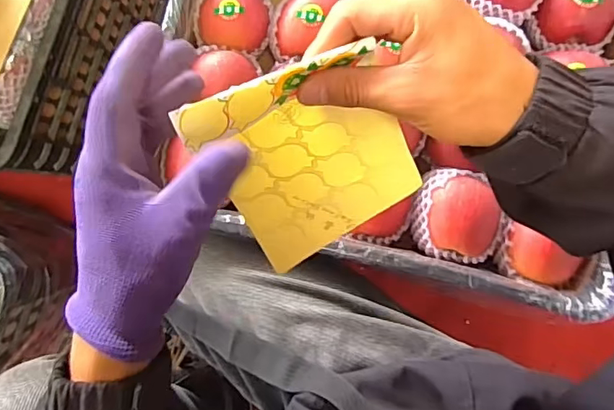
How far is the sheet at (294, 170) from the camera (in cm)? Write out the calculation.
Opposite edges: (172, 126), (376, 44)
Physical span: about 13.5 cm
Span in pixels = sqrt((376 - 172)^2 + (126 - 44)^2) = 220 px
Focal length: about 500 px
Depth = focal length * physical span / span in pixels = 500 * 13.5 / 220 = 30.7 cm
